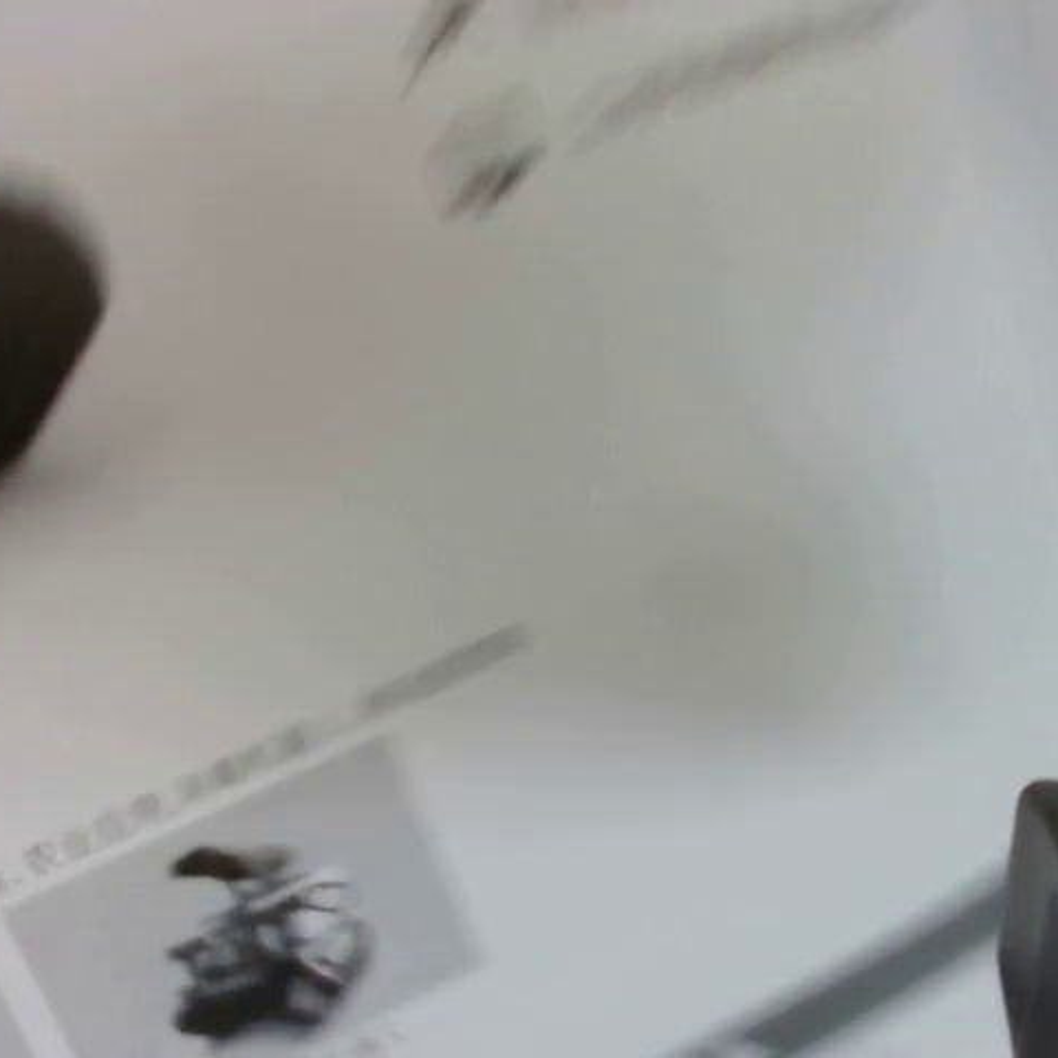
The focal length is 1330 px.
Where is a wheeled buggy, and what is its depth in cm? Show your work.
Location: (265, 946)
Edges: (177, 944), (371, 944)
Span in the image = 371 − 177 = 194 px
True span ≈ 2.2 cm
Distance = focal length × true span / span in the image = 1330 × 2.2 / 194 = 15.1 cm
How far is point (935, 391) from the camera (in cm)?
18.8
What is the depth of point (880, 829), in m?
0.18
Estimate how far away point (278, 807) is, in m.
0.15
